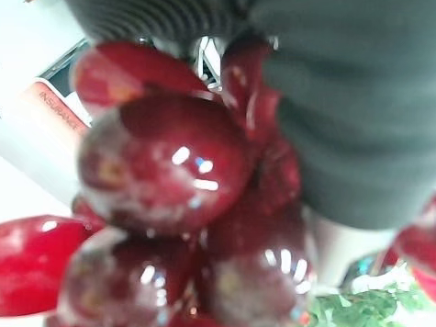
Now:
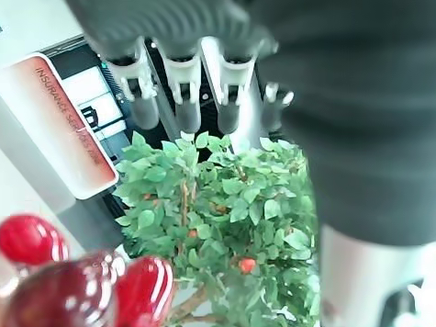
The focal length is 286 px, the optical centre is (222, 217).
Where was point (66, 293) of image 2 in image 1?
moved
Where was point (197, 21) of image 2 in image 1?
on the gripper
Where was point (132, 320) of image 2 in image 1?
moved
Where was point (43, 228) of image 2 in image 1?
moved
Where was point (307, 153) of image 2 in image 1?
moved
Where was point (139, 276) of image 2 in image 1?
moved
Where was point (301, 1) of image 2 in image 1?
on the gripper
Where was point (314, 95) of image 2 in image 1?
on the gripper
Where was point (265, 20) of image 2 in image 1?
on the gripper
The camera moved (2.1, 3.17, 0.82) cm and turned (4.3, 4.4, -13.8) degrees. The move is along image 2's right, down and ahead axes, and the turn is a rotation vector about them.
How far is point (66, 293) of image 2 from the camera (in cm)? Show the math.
In image 1: it moved, so can't triangulate
Depth by eye ≈ 5.7 cm
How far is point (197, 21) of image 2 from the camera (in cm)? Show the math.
In image 1: it moves with the camera, so can't triangulate
Depth by eye ≈ 7.5 cm
